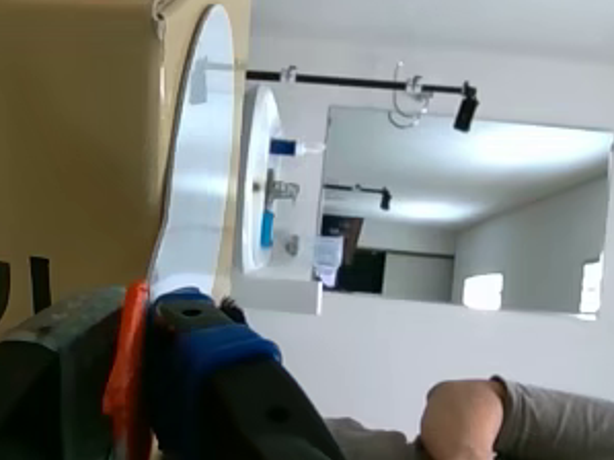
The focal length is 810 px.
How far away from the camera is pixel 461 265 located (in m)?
2.746

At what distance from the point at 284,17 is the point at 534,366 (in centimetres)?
127.3

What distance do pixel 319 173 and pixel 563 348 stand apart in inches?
35.43

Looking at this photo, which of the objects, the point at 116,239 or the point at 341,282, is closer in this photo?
the point at 116,239

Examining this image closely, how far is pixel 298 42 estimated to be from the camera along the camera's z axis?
2.543 m

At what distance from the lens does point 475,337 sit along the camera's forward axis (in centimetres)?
248.4

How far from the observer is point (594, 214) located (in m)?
2.564

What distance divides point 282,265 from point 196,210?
233.7cm

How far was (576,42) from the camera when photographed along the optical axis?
7.813 ft

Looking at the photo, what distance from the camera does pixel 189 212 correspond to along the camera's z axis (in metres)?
0.132

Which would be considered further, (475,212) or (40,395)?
(475,212)

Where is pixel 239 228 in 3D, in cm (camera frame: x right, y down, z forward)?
(-18.6, -0.2, 217.6)

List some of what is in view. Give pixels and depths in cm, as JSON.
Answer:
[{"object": "disc", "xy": [208, 157], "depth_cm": 14.4}]

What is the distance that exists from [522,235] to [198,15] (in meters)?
2.689

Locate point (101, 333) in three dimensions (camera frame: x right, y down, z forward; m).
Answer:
(-0.027, 0.014, 0.103)

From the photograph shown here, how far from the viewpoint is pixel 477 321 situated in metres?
2.489

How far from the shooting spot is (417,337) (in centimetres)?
249.2

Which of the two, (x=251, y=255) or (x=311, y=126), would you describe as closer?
(x=251, y=255)
